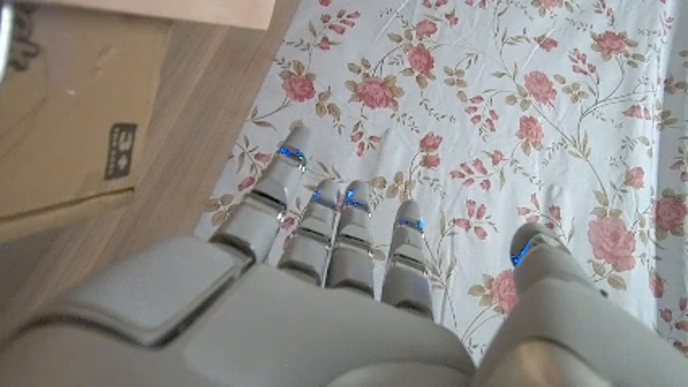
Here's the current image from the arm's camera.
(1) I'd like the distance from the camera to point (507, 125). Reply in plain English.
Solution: It's 59.8 cm away.
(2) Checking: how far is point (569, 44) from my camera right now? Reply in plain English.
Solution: Approximately 67.6 cm.
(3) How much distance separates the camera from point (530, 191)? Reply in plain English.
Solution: Roughly 56.5 cm.
